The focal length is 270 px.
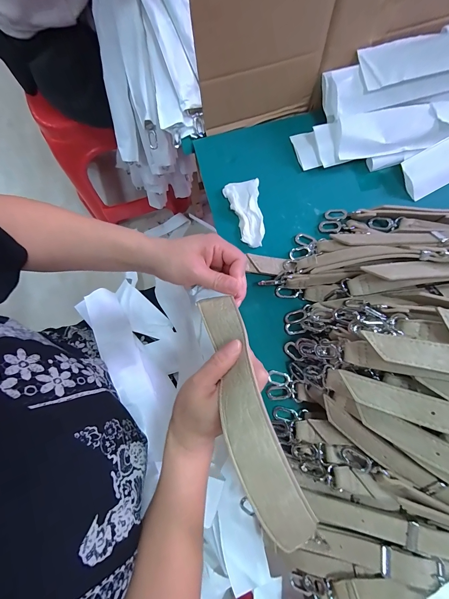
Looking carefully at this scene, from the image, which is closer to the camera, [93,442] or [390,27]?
[93,442]

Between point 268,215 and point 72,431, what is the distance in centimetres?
33.3

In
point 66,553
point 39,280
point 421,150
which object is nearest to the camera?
point 66,553

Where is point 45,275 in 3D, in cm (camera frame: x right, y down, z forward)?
(-72.2, -9.9, 109.4)

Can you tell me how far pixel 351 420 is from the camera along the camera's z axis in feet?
0.885

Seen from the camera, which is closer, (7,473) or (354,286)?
(7,473)

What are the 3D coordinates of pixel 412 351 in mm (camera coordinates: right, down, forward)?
(153, 42, 220)

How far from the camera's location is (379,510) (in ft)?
0.918

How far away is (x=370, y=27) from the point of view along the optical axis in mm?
335

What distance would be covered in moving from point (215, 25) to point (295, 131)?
16.6 cm

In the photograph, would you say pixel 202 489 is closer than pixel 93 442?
No

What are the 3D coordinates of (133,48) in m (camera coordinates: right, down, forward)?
(-0.143, -0.394, 0.425)

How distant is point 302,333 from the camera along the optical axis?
0.348 meters

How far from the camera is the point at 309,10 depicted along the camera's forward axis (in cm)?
30.4

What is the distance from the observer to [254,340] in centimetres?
36.0

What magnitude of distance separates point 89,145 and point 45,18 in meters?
0.279

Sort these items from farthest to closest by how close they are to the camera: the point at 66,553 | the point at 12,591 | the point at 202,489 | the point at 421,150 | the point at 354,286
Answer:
the point at 421,150, the point at 354,286, the point at 202,489, the point at 66,553, the point at 12,591

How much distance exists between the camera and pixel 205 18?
0.279 m

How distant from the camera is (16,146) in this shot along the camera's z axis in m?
1.403

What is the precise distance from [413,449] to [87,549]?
10.21 inches

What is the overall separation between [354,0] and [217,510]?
2.103 feet

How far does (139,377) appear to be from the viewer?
37.9cm

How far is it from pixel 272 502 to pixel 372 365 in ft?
0.466
